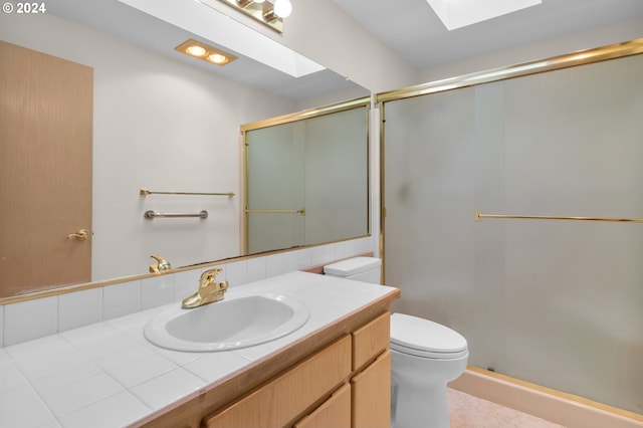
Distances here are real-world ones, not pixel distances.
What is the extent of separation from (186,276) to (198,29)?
917mm

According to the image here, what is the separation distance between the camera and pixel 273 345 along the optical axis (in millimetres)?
749

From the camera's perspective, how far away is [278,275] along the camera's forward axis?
149cm

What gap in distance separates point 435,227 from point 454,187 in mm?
287

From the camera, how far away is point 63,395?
0.56 m

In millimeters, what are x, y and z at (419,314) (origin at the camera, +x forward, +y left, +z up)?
(2189, -672, -693)

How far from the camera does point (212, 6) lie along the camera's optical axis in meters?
1.25

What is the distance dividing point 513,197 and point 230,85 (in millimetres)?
1663

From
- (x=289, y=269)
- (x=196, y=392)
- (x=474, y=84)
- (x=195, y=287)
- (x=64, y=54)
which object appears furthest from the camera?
(x=474, y=84)

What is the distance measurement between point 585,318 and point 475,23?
192 cm

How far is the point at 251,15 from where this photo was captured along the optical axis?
1.40 m

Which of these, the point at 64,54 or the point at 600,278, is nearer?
the point at 64,54

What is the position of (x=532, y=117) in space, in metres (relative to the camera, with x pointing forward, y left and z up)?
(1.81, -1.20, 0.55)

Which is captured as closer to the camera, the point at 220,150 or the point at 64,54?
the point at 64,54

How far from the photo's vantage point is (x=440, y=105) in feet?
6.77

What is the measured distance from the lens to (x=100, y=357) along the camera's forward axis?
0.71 meters

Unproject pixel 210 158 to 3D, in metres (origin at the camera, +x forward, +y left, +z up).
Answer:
(1.22, 0.43, 0.21)

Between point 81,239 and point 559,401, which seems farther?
point 559,401

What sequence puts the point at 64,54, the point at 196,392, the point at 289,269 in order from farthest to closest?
1. the point at 289,269
2. the point at 64,54
3. the point at 196,392

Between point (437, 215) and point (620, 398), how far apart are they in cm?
130

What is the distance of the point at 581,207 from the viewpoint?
1.71 meters

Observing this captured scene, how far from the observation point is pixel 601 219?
1651 mm

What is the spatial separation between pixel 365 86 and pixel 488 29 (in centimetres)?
96
